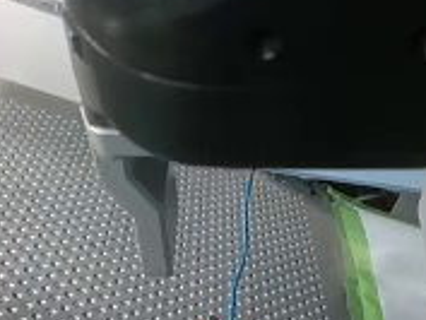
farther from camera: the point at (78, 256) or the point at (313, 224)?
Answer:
The point at (313, 224)
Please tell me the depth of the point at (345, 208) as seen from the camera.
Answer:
102.5 cm
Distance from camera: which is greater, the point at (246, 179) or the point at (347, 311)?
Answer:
The point at (246, 179)
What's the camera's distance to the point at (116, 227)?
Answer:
77.3 cm
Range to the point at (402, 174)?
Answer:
105.8 cm
